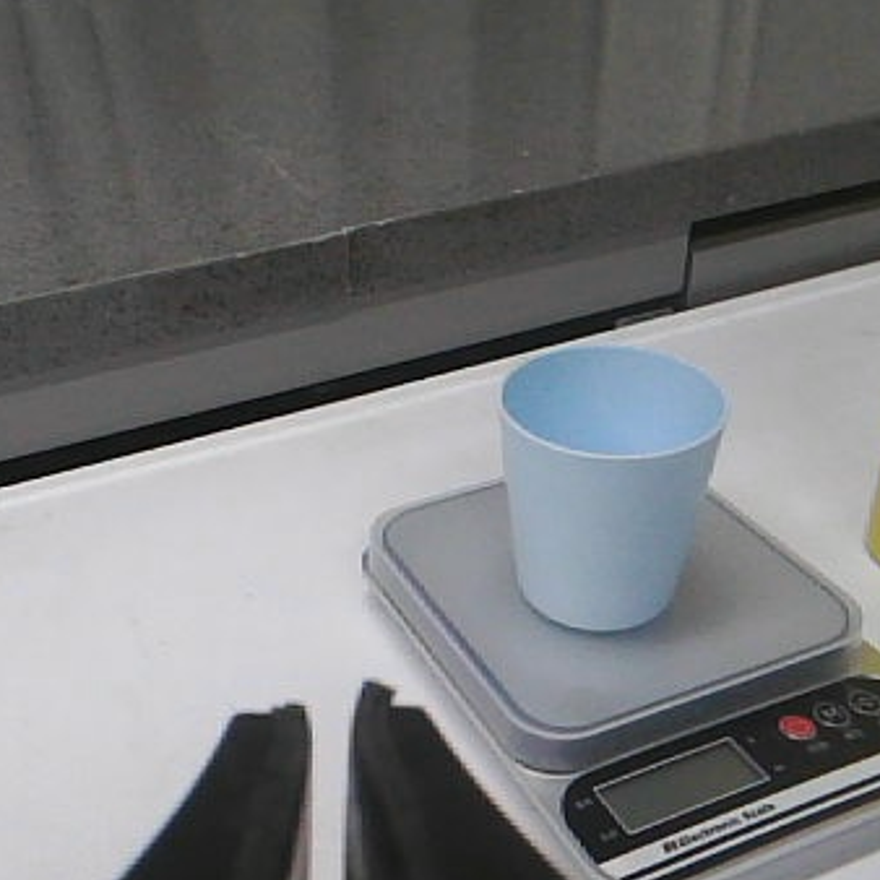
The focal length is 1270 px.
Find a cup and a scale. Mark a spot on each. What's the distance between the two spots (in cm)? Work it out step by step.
Cup: pixel (613, 430), depth ≈ 46.1 cm
Scale: pixel (688, 748), depth ≈ 42.9 cm
Difference across the image ≈ 11.0 cm
Depth difference = 46.1 - 42.9 = 3.2 cm
Total distance = √(difference across the image² + depth difference²) = √(11.0² + 3.2²) = 11.5 cm
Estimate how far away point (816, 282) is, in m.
0.77
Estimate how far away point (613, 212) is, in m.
0.69
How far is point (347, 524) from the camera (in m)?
0.58
